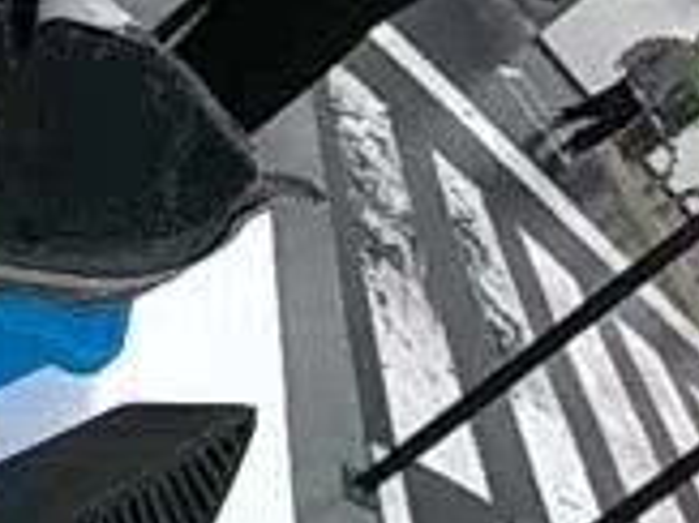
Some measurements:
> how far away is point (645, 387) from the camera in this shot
497.0 cm
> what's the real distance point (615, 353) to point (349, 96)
204.0 cm
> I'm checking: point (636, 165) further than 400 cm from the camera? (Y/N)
Y
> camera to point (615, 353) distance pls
497.2 cm
